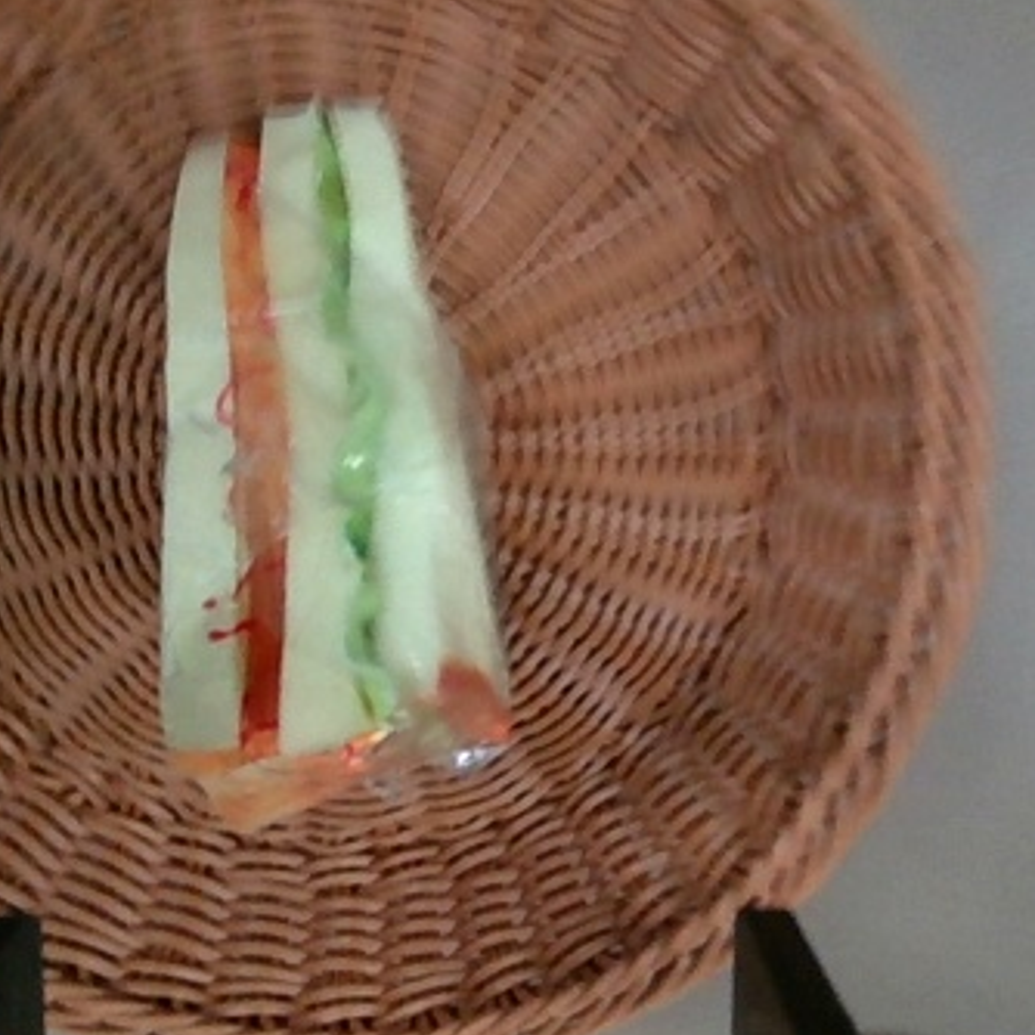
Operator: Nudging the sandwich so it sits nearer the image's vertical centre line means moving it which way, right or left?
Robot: Right.
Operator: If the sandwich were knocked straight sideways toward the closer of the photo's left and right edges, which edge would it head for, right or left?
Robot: Left.
